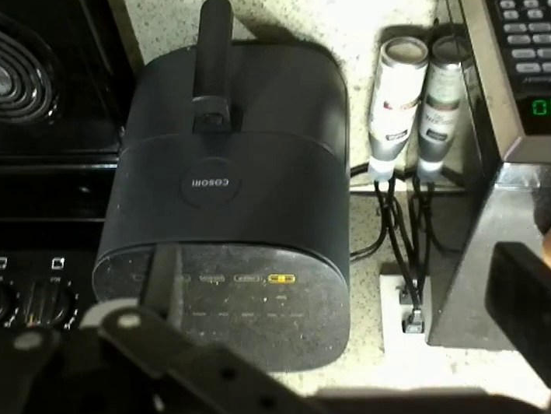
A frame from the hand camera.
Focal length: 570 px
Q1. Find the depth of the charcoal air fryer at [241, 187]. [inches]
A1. 20.2 in, roughly.

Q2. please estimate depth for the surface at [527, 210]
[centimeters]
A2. Looks like 43.8 cm.

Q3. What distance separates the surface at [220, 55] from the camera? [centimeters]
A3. Close to 54.0 cm.

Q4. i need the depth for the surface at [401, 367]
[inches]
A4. 28.1 in, roughly.

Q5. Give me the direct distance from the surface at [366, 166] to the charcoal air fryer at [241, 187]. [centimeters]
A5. They're about 33.4 cm apart.

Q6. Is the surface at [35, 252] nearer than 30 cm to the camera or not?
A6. no

